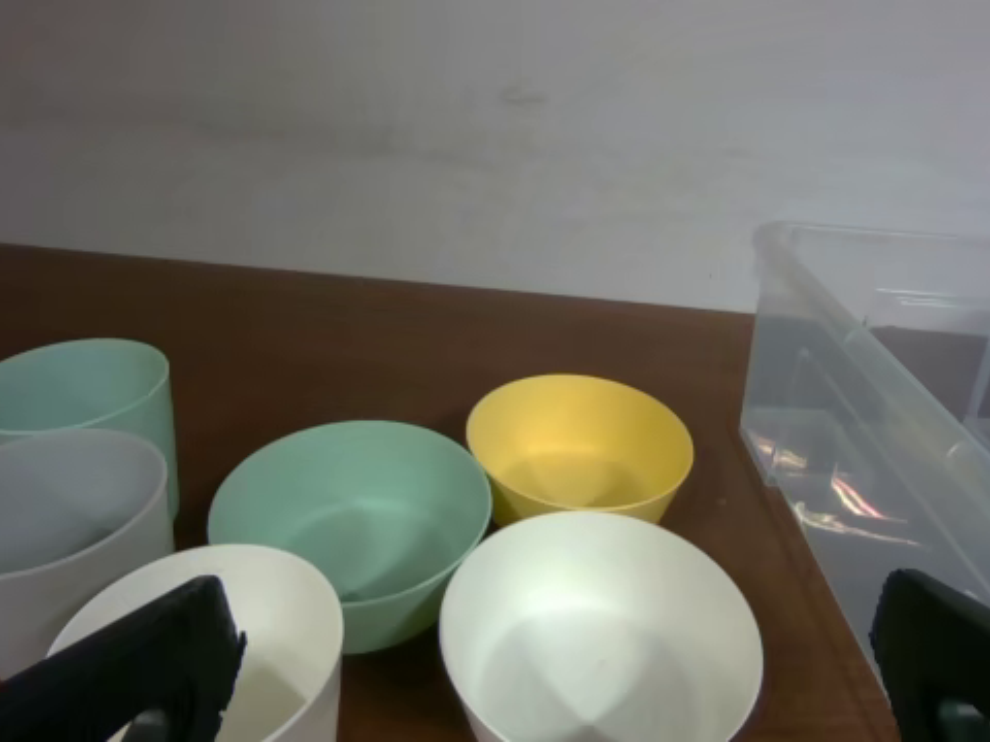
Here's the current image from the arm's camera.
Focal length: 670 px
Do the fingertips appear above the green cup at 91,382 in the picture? No.
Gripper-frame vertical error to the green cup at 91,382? For the arm to point straight at the green cup at 91,382, its up/down shift in the gripper's frame is 6.9 cm down.
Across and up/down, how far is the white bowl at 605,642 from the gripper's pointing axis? In the gripper's frame, pointing the fingers straight at the white bowl at 605,642 calls for a shift of 1.9 cm to the right and 15.9 cm down.
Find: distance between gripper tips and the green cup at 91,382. About 31.0 cm straight-line.
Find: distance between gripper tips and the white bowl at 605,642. About 21.1 cm straight-line.
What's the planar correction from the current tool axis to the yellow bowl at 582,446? The gripper should go 1.2 cm to the right and 14.8 cm down.
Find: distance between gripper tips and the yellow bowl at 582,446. About 31.4 cm straight-line.
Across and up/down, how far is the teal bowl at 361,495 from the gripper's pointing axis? To center the teal bowl at 361,495 on the tool axis, the gripper moves 10.4 cm to the left and 13.8 cm down.
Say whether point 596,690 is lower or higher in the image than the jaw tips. In the image, point 596,690 appears lower than the jaw tips.
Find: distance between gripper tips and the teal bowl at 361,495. About 27.4 cm straight-line.
